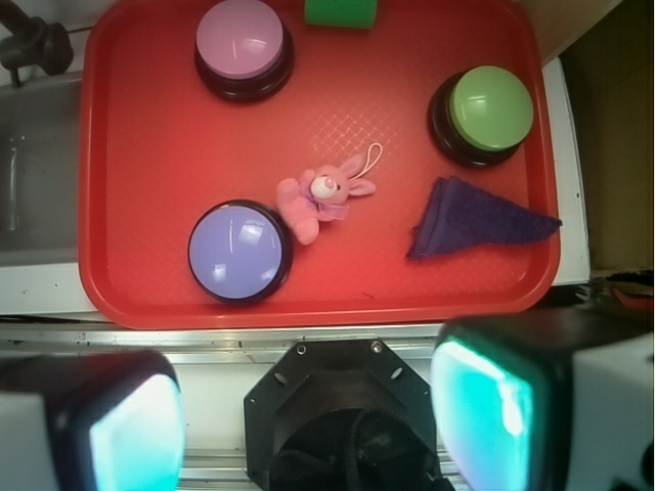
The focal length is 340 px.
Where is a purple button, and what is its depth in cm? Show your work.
Location: (236, 253)
Edges: (188, 251), (293, 251)
Span in pixels = 293 − 188 = 105 px
True span ≈ 8.5 cm
Distance = focal length × true span ÷ span in pixels = 340 × 8.5 ÷ 105 = 27.5 cm
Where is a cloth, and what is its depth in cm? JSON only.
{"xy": [476, 220], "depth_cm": 28.1}
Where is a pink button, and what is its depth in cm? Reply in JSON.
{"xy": [243, 46], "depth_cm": 27.6}
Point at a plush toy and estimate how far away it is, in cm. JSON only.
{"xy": [318, 194], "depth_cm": 26.8}
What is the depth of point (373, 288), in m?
0.297
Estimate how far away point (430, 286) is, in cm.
29.6
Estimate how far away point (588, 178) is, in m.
0.304
